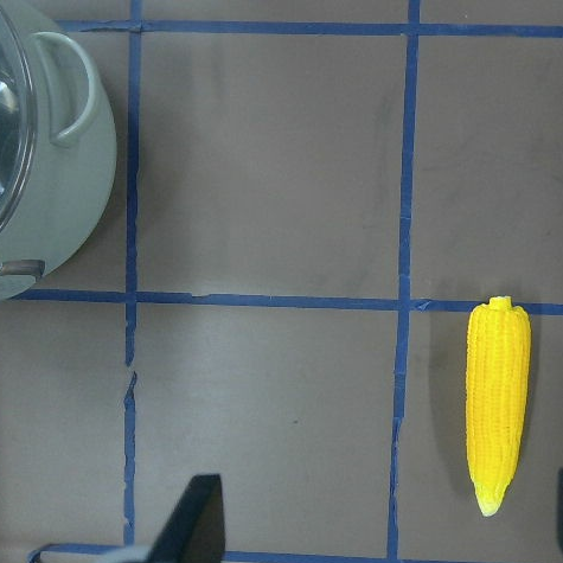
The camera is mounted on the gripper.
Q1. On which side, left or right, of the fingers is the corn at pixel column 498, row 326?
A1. Confirmed: right.

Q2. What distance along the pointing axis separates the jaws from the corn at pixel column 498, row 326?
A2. Around 28.4 centimetres to go.

